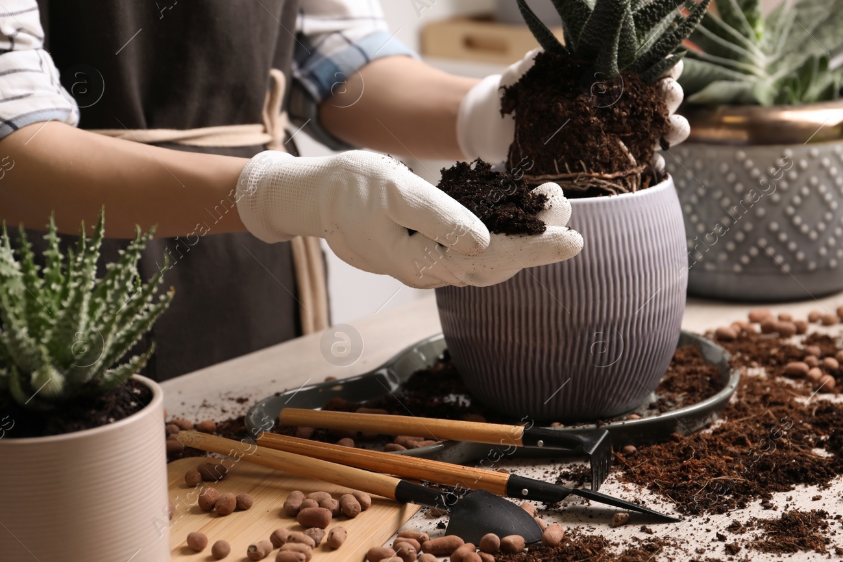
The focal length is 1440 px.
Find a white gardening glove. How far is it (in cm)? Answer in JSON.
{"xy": [387, 217], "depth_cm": 80.7}
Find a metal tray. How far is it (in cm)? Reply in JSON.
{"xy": [477, 451], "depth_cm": 84.6}
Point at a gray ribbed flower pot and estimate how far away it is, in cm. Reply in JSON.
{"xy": [579, 316], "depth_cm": 85.3}
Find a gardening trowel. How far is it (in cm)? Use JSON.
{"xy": [448, 473], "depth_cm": 79.5}
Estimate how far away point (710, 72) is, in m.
1.093
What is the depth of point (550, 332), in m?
0.855
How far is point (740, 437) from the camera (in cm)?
86.4
